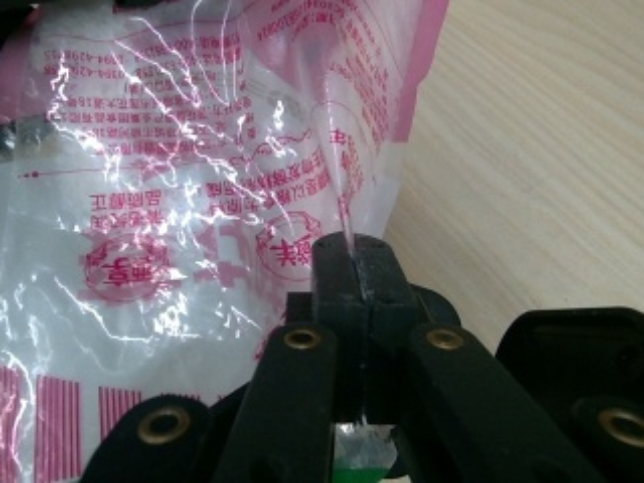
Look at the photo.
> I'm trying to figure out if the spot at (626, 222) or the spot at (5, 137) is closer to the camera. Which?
The spot at (5, 137)
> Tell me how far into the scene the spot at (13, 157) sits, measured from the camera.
12.8cm
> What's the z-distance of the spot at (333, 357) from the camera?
6.9cm
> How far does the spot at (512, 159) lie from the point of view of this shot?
26.6cm
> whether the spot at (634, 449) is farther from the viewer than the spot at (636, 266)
No
